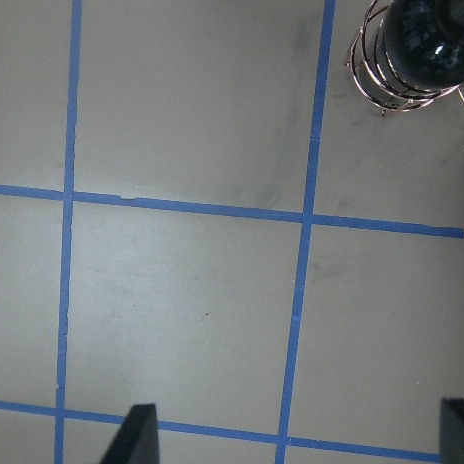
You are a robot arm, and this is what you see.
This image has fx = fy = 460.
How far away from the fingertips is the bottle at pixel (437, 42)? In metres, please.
0.223
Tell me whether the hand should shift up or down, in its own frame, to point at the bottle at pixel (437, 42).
up
